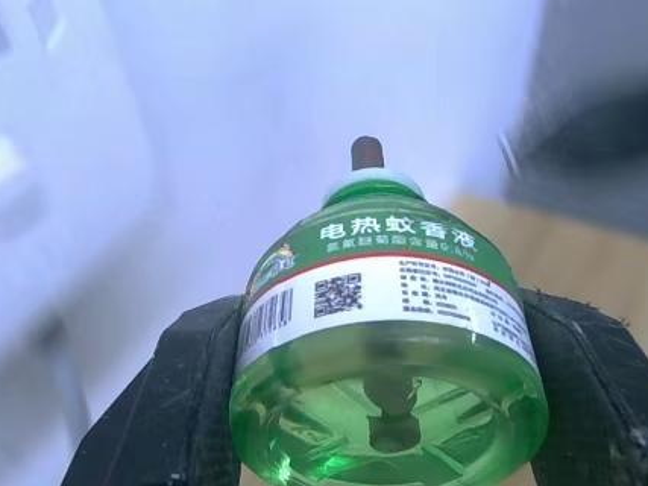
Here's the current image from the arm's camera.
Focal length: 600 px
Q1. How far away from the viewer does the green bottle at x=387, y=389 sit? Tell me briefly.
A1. 71 mm, roughly.

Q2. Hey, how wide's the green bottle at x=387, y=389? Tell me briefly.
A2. It's about 46 mm across.

